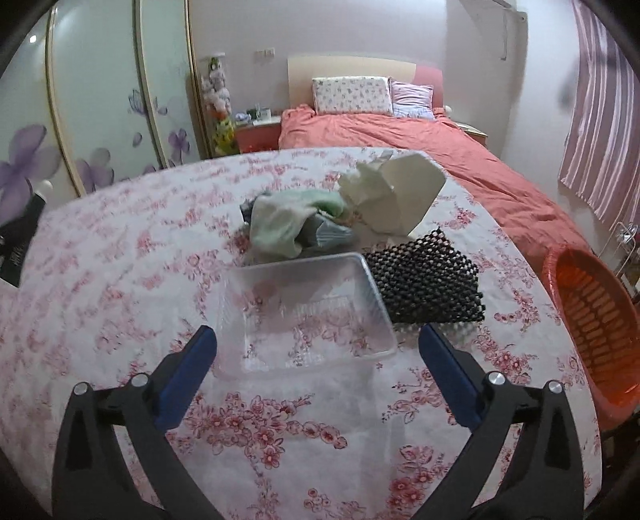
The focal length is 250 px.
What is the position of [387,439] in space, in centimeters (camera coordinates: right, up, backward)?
(3.7, -9.5, -10.3)

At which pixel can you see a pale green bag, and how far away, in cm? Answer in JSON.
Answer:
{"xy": [288, 220], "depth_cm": 16.5}

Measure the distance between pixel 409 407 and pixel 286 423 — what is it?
0.069 meters

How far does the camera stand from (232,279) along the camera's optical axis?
189mm

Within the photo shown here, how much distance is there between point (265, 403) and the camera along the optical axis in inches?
4.71

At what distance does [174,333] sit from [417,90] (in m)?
2.484

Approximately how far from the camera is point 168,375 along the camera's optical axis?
0.226 ft

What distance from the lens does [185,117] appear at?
1.620 metres

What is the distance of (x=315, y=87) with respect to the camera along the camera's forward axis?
1674 mm

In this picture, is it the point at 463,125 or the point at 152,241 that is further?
the point at 463,125

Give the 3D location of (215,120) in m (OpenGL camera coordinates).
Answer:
(-0.965, 1.311, -1.873)

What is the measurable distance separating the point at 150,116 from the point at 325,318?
1.804m

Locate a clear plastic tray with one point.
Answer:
[308,312]

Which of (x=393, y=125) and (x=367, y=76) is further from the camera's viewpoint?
(x=367, y=76)

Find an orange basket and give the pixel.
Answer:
(592, 312)

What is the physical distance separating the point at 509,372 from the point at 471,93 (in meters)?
2.952

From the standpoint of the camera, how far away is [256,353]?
5.66 inches

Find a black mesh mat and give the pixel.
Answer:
(424, 280)

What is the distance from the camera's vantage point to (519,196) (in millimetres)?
832

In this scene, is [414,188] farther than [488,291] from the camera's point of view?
Yes

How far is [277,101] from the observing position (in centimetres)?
191.4
